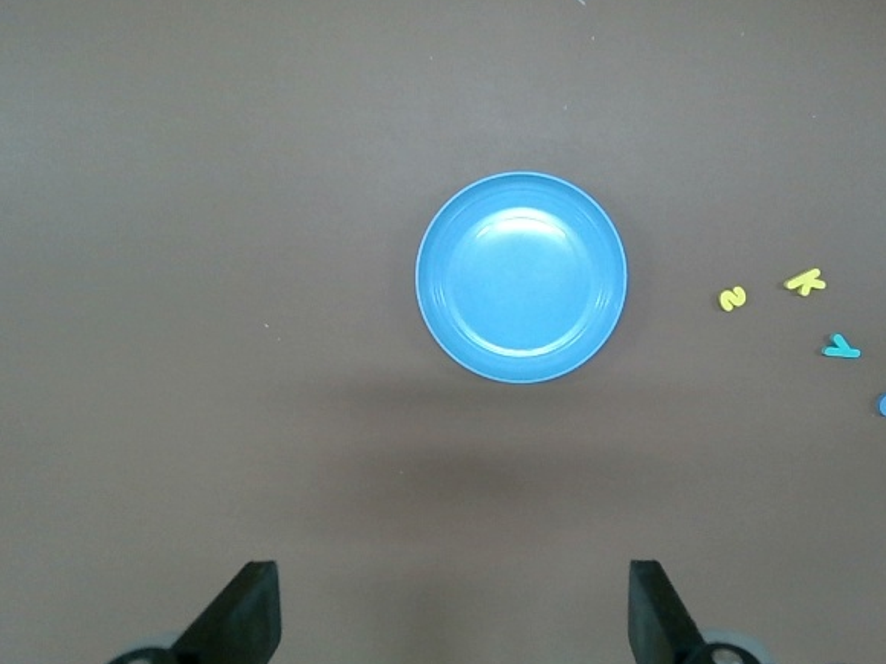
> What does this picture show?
A round blue plate sits on a plain grey-brown surface, with a few small yellow and blue letter-like pieces to its right and two dark gripper fingers at the bottom edge.
> How far above or below the gripper's pointing line is the blue plate seen at (521, 277) in the wrist camera image (cm)? A rough figure will do.
That's 10cm up, gripper frame.
> Along the gripper's forward direction, how far do the fingertips have left to the blue plate seen at (521, 277) (cm)? A rough figure will do.
Roughly 41cm ahead of the tips.
> Sideways, where's the blue plate seen at (521, 277) compared to the fingertips (cm)? A rough figure will do.
Something like 4cm right.
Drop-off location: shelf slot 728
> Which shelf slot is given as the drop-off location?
Slot 728
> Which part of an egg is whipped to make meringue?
The egg white
